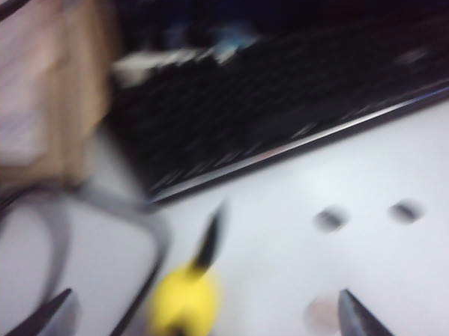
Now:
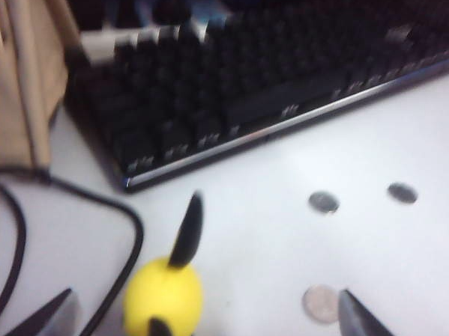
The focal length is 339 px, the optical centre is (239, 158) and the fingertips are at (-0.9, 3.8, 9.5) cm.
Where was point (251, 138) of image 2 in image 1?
[265, 157]
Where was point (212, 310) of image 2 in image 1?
[227, 316]
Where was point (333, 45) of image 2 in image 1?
[343, 70]
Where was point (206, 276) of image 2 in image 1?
[223, 284]
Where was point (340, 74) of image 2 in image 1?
[349, 98]
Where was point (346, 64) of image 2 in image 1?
[355, 89]
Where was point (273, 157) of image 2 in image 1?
[285, 175]
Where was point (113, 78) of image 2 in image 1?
[145, 102]
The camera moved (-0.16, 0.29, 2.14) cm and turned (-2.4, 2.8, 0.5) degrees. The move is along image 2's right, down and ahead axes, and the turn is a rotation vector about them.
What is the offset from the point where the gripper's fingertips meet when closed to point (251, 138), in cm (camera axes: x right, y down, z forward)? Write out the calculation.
Same point in image 1: (265, 157)
Lens distortion: small
With the camera's turn undone = (265, 157) rotated by (2.4, -2.8, -0.5) degrees = (248, 143)
Disparity in y = 143 - 138 = 5 px, too small to triangulate
Depth ≈ 23.7 cm
Right of the camera = (x - centre x) × depth / focal length = (251 - 239) × 23.7 / 339 = 0.8 cm
Down from the camera = (y - centre y) × depth / focal length = (138 - 158) × 23.7 / 339 = -1.4 cm
Offset = (right, down, depth) - fingertips = (0.8, -1.4, 23.7) - (-0.9, 3.8, 9.5) = (1.7, -5.2, 14.2) cm
Between the fingers? no
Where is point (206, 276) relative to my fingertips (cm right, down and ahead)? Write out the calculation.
Same point in image 1: (223, 284)
Lens distortion: small
With the camera's turn undone = (223, 284) rotated by (2.4, -2.8, -0.5) degrees = (208, 269)
Disparity in y = 269 - 276 = -7 px, too small to triangulate
Depth ≈ 17.1 cm
Right of the camera = (x - centre x) × depth / focal length = (206 - 239) × 17.1 / 339 = -1.7 cm
Down from the camera = (y - centre y) × depth / focal length = (276 - 158) × 17.1 / 339 = 6.0 cm
Offset = (right, down, depth) - fingertips = (-1.7, 6.0, 17.1) - (-0.9, 3.8, 9.5) = (-0.8, 2.2, 7.6) cm
Between the fingers? no
